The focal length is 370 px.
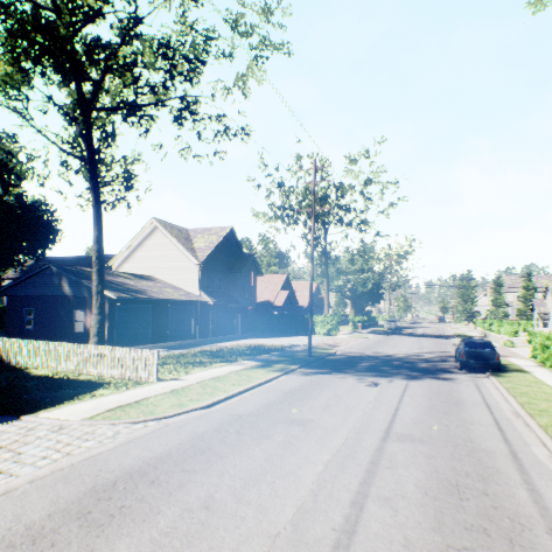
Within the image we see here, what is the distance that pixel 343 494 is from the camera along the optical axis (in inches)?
235

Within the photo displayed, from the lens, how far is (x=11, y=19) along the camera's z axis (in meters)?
14.3

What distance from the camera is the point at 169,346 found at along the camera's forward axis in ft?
90.5

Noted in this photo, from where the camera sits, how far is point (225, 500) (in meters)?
5.73

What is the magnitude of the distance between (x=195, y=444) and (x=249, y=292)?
34.6 m

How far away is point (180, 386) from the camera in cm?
1345

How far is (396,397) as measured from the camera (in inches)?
507

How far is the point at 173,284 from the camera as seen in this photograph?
35174 mm

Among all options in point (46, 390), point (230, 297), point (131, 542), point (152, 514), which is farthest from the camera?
point (230, 297)

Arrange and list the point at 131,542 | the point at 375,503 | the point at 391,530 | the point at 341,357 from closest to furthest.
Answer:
the point at 131,542 → the point at 391,530 → the point at 375,503 → the point at 341,357

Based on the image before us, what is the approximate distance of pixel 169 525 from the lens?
198 inches

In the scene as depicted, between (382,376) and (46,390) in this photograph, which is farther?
(382,376)

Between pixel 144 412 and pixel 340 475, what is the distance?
592 centimetres

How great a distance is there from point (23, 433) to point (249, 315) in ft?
124

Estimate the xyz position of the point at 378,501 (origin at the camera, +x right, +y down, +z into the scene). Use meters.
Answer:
(1.64, 3.60, 5.75)

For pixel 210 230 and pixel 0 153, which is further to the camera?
pixel 0 153

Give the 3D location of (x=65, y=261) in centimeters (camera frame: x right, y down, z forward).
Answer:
(-3736, -230, 6753)

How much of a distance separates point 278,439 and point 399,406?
5035 mm

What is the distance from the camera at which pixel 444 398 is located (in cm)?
1287

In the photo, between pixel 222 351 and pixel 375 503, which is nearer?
pixel 375 503

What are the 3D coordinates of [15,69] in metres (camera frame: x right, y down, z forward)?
(-11.70, -9.23, 17.57)

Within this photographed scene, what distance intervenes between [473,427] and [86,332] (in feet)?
78.3

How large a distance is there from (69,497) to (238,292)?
3301 cm
